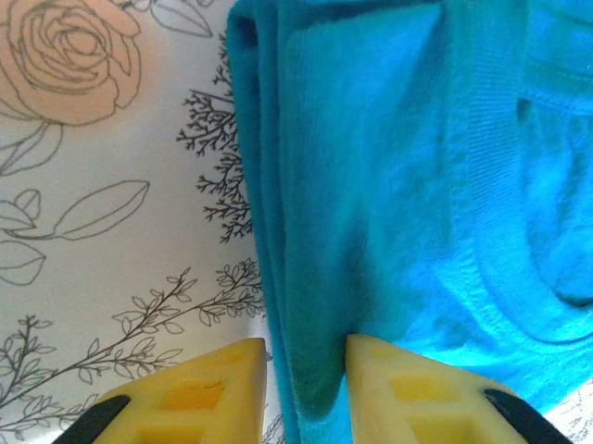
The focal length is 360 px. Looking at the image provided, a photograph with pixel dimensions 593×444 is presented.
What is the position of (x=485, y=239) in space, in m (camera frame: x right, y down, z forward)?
(0.059, 0.005, 0.114)

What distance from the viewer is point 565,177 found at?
0.417 feet

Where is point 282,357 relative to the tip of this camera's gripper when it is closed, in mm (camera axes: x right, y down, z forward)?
(-7, 4, 9)

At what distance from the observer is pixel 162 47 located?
0.072 m

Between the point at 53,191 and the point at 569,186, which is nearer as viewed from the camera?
the point at 53,191

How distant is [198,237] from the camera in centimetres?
8.7

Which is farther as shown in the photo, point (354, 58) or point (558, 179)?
point (558, 179)

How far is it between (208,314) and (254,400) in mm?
26

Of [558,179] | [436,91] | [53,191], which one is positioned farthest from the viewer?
[558,179]

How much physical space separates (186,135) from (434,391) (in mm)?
74

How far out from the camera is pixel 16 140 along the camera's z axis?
6.6cm

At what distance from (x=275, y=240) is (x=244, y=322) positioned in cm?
2.8

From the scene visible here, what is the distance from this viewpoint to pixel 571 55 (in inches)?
4.46

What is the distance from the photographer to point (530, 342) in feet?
0.473

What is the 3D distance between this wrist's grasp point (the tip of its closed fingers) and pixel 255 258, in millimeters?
28

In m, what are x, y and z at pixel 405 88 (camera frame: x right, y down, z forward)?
(0.026, -0.033, 0.089)

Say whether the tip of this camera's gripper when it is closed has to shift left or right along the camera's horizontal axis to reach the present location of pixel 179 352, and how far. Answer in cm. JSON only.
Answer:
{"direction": "left", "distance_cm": 3.3}

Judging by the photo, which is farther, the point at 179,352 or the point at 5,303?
the point at 179,352

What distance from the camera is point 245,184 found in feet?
0.289

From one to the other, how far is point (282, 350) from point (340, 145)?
59 mm

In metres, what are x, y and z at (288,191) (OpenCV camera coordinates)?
(-0.002, -0.007, 0.081)

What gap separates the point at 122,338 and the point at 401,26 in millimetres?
98

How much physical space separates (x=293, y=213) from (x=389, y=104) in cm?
3.6

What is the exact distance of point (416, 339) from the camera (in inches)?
4.50

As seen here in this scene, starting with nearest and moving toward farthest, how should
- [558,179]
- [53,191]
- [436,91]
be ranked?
[53,191] → [436,91] → [558,179]

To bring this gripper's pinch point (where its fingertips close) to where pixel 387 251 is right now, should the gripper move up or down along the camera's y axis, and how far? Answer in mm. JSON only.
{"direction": "up", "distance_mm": 27}

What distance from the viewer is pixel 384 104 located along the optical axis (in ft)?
0.288
